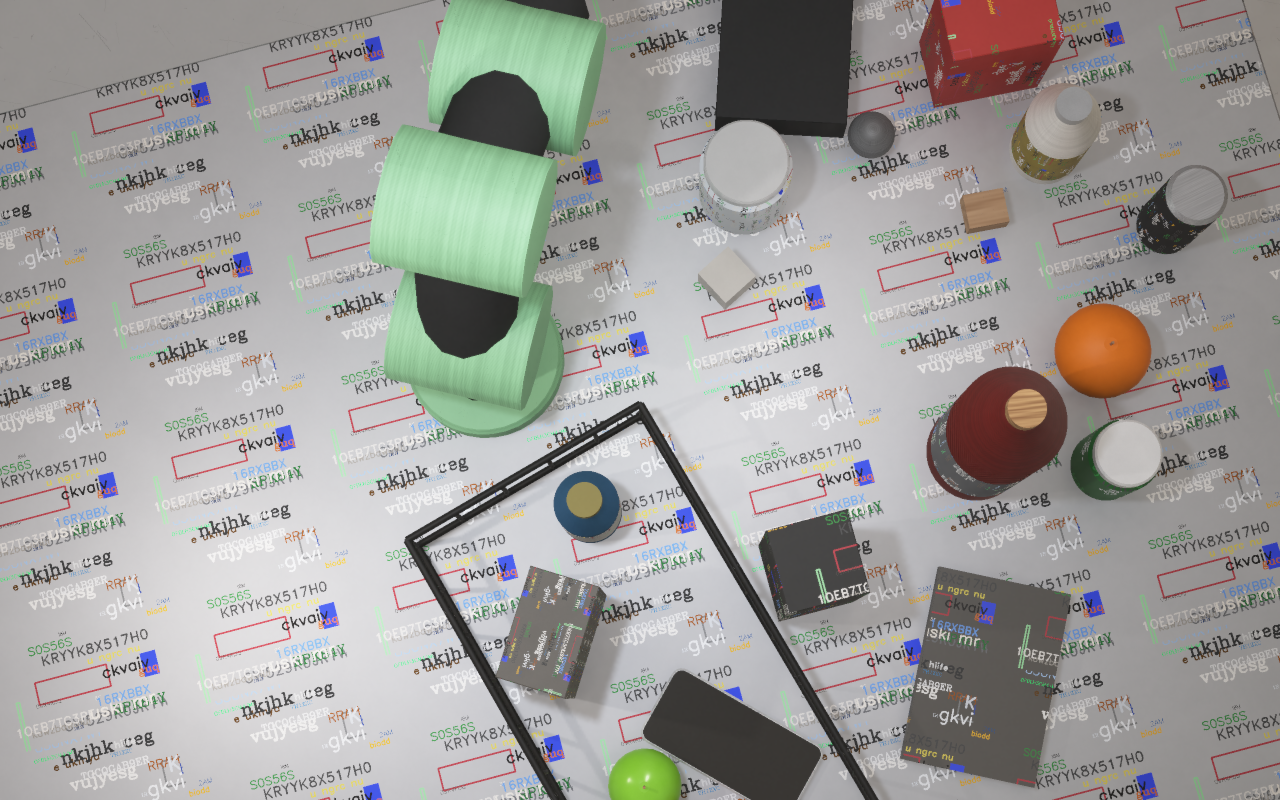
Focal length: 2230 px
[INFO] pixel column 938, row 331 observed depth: 2.02 metres
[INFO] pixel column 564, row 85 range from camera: 1.70 metres
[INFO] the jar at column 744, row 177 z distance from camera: 1.92 metres
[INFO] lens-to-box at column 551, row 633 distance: 1.83 metres
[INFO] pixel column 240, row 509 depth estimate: 2.01 metres
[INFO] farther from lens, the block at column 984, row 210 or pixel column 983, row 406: the block at column 984, row 210
